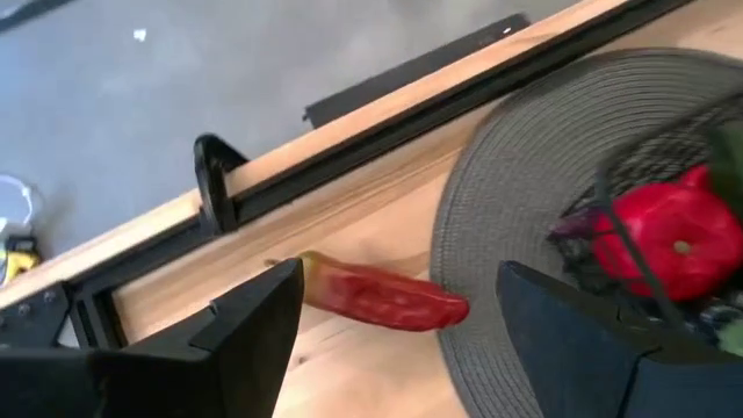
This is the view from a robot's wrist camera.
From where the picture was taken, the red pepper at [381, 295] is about 9.9 in away.
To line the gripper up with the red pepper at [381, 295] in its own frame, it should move 0.2 in left and 3.3 in down.
